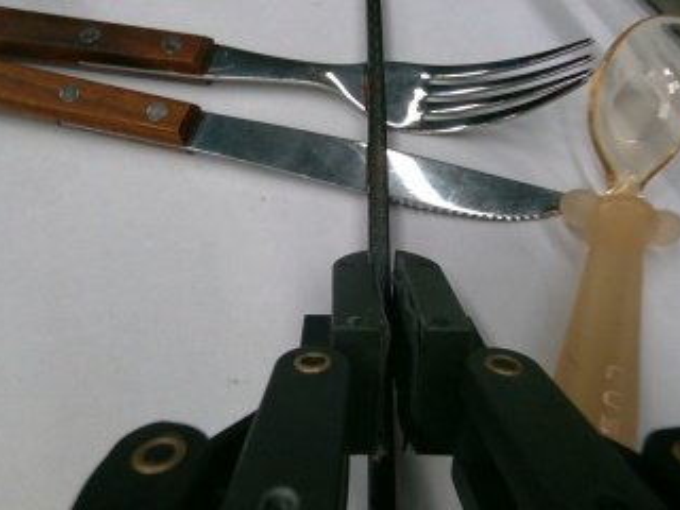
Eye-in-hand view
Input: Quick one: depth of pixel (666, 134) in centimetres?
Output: 12.1 centimetres
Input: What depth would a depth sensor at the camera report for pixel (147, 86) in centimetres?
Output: 14.1 centimetres
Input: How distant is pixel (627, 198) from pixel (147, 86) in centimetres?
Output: 13.7 centimetres
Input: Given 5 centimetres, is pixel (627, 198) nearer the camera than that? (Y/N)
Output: N
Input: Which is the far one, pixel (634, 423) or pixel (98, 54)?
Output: pixel (98, 54)
